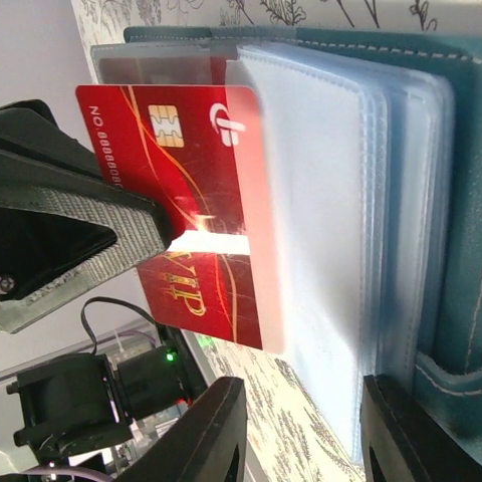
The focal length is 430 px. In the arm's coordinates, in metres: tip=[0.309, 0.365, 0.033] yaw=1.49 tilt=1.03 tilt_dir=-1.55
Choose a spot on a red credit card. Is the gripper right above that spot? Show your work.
Red credit card: pixel (173, 133)
Where the gripper would land: (342, 382)
Offset right in the picture ≈ -0.056 m
Offset up in the picture ≈ 0.048 m
Picture right, in the arm's axes = (cos(yaw), sin(yaw)) = (cos(1.49), sin(1.49)) = (0.081, 0.997)
Picture up, in the arm's axes = (-sin(yaw), cos(yaw)) = (-0.997, 0.081)
Move = offset right × picture right + offset up × picture up = -0.056 × (0.081, 0.997) + 0.048 × (-0.997, 0.081) = (-0.052, -0.052) m
Target = tip + move = (0.309, 0.365) + (-0.052, -0.052) = (0.257, 0.313) m
Length of the move = √((-0.052)² + (-0.052)²) = 0.074 m
Lined up (within 0.02 m)? 0.074 ≥ 0.02, so no
